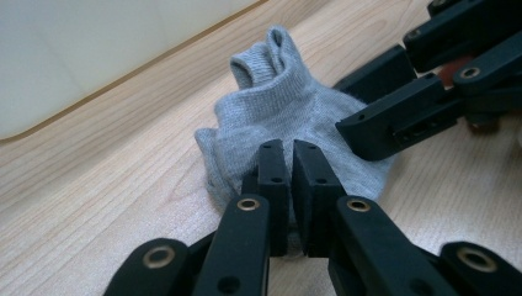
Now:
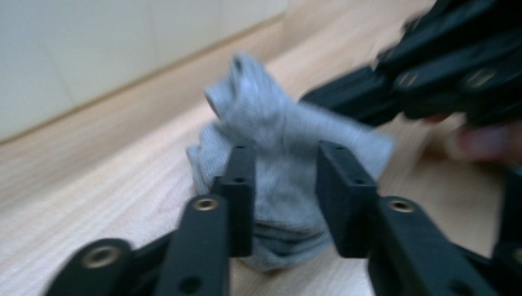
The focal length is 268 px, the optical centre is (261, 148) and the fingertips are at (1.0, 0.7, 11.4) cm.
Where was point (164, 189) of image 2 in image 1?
[174, 177]
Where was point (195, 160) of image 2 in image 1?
[207, 147]
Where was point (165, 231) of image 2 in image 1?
[176, 222]
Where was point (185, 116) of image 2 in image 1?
[197, 97]
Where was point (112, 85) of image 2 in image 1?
[120, 70]
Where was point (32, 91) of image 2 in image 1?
[37, 83]
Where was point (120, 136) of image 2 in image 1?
[129, 123]
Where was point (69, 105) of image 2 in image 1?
[78, 95]
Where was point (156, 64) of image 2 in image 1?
[164, 45]
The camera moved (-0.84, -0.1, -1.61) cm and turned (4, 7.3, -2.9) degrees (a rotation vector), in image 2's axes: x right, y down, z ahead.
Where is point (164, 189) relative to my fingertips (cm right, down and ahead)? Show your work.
Match in image 1: (174, 177)
Lens distortion: small
Corrected for the turn = (174, 177) rotated by (-4, -7.3, 2.9) degrees = (131, 193)
Parallax in x = 131 − 164 = -33 px
Pixels from centre = 131 − 261 = -130 px
Depth = (focal length × move right − pixels from centre × move ahead) ÷ parallax = (268 × (-0.84) − (-130) × (-1.61)) ÷ (-33) = (-225.12 − 209.3) ÷ (-33) = -434.42 ÷ (-33) = 13.2 cm
Right of the camera = (x − centre x) × depth ÷ focal length = (164 − 261) × 13.2 ÷ 268 = -4.8 cm
Down from the camera = (y − centre y) × depth ÷ focal length = (189 − 148) × 13.2 ÷ 268 = 2.0 cm
Offset = (right, down, depth) − fingertips = (-4.8, 2.0, 13.2) − (1.0, 0.7, 11.4) = (-5.8, 1.3, 1.8) cm
Between the fingers? no
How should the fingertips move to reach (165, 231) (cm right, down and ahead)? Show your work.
Match in image 1: (176, 222)
Lens distortion: small
Corrected for the turn = (176, 222) rotated by (-4, -7.3, 2.9) degrees = (130, 241)
Parallax in x = 130 − 165 = -35 px
Pixels from centre = 130 − 261 = -131 px
Depth = (focal length × move right − pixels from centre × move ahead) ÷ parallax = (268 × (-0.84) − (-131) × (-1.61)) ÷ (-35) = (-225.12 − 210.91) ÷ (-35) = -436.03 ÷ (-35) = 12.5 cm
Right of the camera = (x − centre x) × depth ÷ focal length = (165 − 261) × 12.5 ÷ 268 = -4.5 cm
Down from the camera = (y − centre y) × depth ÷ focal length = (231 − 148) × 12.5 ÷ 268 = 3.9 cm
Offset = (right, down, depth) − fingertips = (-4.5, 3.9, 12.5) − (1.0, 0.7, 11.4) = (-5.5, 3.2, 1.1) cm
Between the fingers? no
